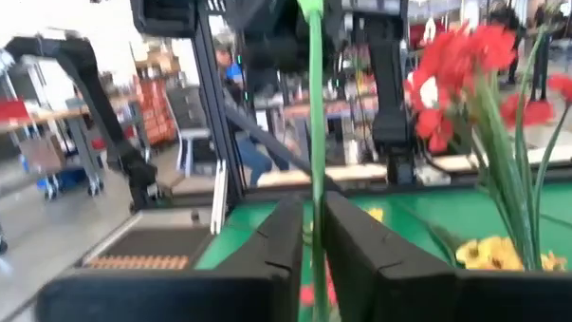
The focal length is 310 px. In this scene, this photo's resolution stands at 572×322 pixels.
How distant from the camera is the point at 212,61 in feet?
2.006

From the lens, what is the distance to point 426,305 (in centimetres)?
4.6

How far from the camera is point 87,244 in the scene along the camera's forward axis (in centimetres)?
242.4

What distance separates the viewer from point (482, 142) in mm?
207

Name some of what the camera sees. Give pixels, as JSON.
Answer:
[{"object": "green stem", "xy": [314, 130]}]

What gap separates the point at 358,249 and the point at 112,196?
12.824ft

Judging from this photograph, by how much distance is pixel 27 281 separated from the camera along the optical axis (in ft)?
6.699

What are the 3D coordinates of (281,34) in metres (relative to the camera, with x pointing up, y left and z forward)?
(0.091, 0.003, 0.220)

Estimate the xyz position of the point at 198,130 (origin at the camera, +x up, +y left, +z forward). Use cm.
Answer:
(21.2, 60.9, 212.6)

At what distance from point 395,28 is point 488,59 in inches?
3.26

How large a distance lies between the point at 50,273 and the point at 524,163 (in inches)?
107.46

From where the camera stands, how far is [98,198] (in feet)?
11.341

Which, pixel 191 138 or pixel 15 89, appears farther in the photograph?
pixel 15 89

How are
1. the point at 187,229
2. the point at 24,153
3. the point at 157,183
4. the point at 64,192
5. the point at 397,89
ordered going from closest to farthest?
the point at 397,89 < the point at 187,229 < the point at 157,183 < the point at 24,153 < the point at 64,192

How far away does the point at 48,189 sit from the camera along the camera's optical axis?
3.627m

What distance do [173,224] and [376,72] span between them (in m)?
0.518

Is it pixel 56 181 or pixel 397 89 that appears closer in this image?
pixel 397 89

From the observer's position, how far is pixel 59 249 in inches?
94.92
